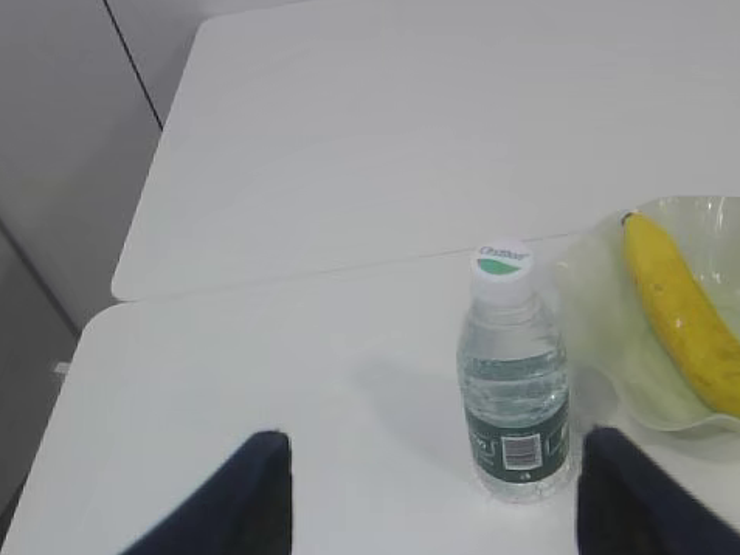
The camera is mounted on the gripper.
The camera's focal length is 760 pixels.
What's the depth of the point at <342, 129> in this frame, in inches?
31.3
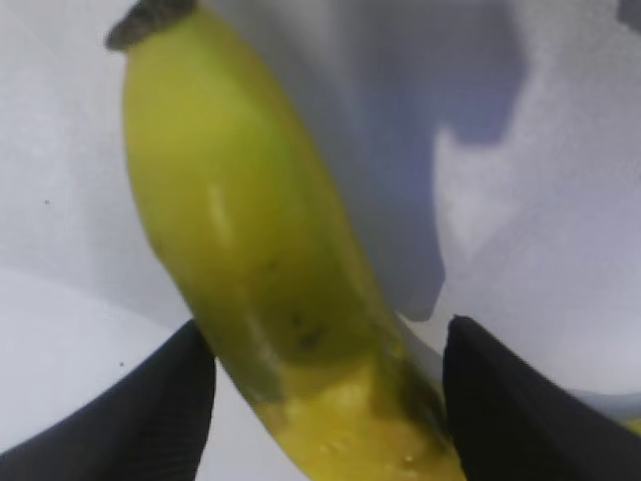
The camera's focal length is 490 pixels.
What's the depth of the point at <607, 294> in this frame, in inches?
5.2
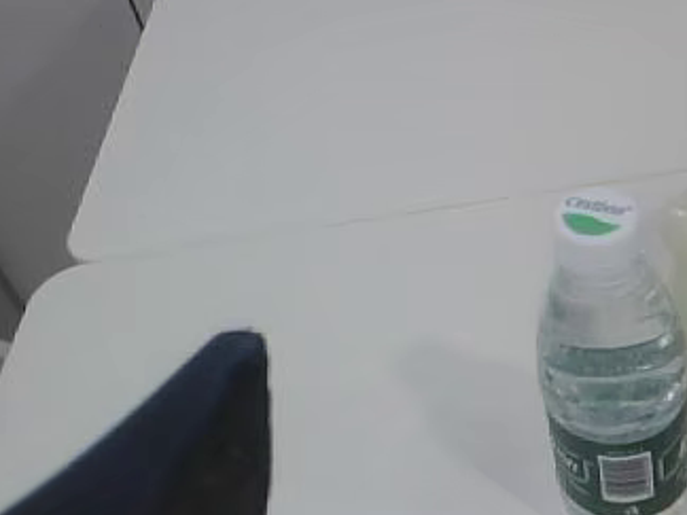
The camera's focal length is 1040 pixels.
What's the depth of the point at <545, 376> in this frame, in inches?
16.0
